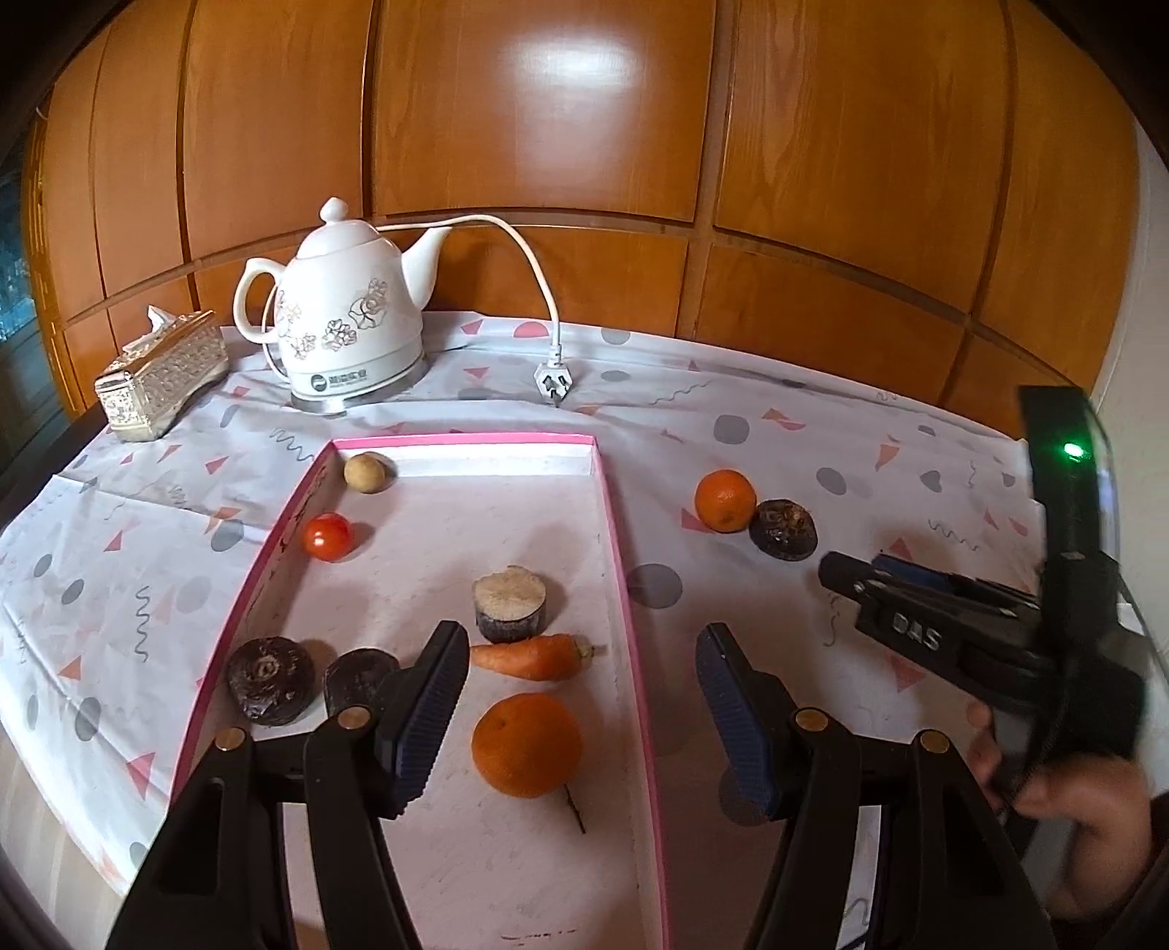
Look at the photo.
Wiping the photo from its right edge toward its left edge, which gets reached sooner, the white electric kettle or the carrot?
the carrot

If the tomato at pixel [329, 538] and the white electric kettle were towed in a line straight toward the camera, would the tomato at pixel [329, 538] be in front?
yes

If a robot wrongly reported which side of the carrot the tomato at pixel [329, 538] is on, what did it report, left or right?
right

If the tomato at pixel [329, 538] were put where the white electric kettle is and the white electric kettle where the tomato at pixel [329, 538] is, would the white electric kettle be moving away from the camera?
no

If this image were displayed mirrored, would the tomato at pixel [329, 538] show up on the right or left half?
right

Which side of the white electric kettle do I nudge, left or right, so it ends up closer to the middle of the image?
left

